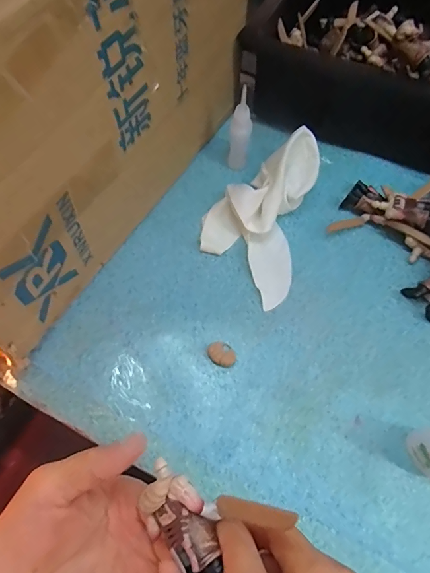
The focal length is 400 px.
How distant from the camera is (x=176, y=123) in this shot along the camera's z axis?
35.5 centimetres

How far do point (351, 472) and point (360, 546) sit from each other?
0.157ft

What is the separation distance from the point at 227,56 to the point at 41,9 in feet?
0.77

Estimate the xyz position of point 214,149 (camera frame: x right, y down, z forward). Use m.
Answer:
(-0.001, -0.152, 0.442)

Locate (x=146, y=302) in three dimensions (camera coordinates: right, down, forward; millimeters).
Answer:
(-61, 14, 353)

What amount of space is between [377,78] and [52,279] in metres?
0.35

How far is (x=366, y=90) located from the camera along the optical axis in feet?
1.28

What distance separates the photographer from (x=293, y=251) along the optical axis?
382 mm

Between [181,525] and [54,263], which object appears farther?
[54,263]

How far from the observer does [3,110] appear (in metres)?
0.19

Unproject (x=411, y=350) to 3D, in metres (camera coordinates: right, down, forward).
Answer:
(0.168, 0.055, 0.339)

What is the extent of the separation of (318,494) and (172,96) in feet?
1.09

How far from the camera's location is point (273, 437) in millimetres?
304

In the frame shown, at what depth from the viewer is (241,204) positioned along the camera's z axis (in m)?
0.38

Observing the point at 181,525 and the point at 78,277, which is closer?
the point at 181,525

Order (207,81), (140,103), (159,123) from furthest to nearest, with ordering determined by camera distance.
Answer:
(207,81)
(159,123)
(140,103)

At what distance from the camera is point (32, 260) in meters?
0.27

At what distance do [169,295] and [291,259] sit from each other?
12.1cm

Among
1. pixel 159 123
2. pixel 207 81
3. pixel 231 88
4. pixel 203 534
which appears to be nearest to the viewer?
pixel 203 534

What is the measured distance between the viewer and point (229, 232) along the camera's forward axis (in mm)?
388

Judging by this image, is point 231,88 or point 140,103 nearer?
point 140,103

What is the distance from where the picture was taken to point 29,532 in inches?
7.10

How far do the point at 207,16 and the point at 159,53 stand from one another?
0.225ft
